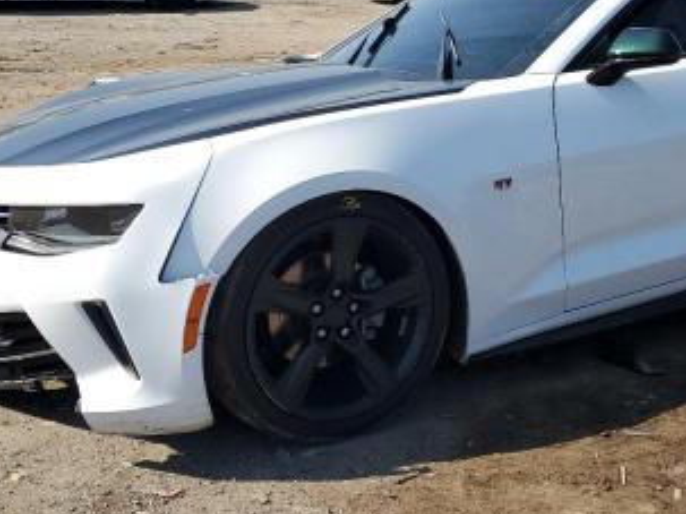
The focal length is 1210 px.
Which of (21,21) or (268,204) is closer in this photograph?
(268,204)

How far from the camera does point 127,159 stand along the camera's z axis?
144 inches

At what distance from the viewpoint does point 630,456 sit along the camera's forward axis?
142 inches

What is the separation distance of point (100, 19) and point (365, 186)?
46.3ft

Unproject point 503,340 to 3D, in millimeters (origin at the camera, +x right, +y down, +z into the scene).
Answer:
(526, 275, 3934)

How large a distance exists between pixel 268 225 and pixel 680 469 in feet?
4.63

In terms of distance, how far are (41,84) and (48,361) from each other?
8182 millimetres

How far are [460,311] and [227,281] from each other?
2.59 feet

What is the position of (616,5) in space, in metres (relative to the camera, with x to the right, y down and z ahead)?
(0.98, -0.90, 4.21)

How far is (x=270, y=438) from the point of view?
385 cm

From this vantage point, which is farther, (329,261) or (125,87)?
(125,87)

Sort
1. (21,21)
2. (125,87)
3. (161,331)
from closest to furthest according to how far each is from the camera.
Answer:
1. (161,331)
2. (125,87)
3. (21,21)

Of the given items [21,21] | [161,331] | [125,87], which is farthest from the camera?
[21,21]

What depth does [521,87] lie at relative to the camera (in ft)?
13.0

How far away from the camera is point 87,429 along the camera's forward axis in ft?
13.2

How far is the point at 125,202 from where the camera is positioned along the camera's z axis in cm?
353

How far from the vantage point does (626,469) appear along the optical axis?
139 inches

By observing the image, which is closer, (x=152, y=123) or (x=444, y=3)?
(x=152, y=123)

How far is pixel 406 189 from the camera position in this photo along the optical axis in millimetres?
3664

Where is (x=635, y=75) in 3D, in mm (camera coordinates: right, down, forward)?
(1020, -634, 4116)

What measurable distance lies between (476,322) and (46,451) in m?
1.38

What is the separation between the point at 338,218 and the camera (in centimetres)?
362

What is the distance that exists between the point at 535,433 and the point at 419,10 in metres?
1.95
